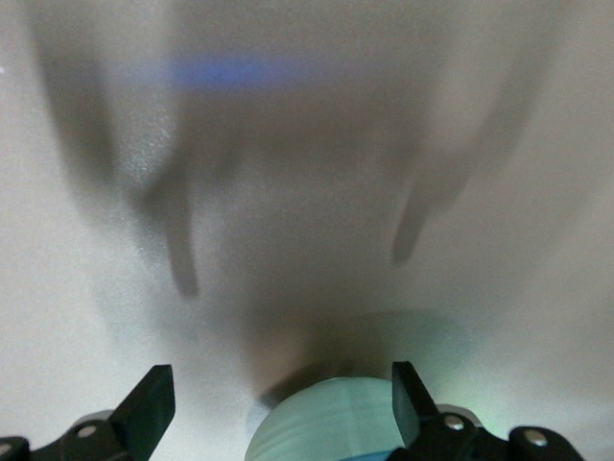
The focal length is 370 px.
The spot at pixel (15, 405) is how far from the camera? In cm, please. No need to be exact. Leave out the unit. 20
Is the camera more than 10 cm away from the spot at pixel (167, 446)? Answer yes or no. Yes.
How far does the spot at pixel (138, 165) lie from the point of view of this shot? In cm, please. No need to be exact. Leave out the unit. 12
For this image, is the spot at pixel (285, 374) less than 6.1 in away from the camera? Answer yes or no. No.
